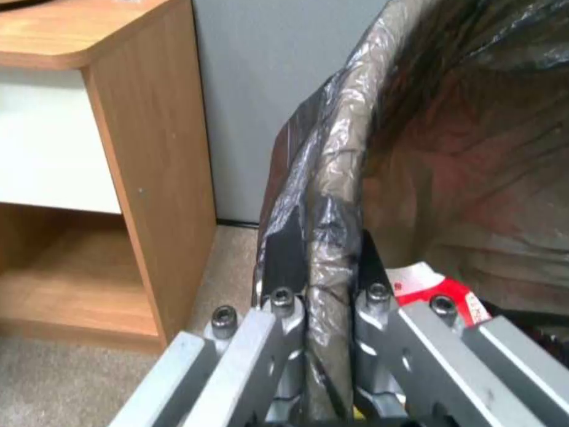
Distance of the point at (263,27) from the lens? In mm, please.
Close to 599mm.
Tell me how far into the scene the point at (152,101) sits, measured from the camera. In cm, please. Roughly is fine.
45cm or so.
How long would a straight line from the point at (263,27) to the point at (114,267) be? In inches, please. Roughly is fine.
roughly 19in
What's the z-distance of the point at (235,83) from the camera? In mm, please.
I'd estimate 661mm.
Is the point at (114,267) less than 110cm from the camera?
Yes
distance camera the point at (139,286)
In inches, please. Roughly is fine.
It's roughly 24in from the lens.
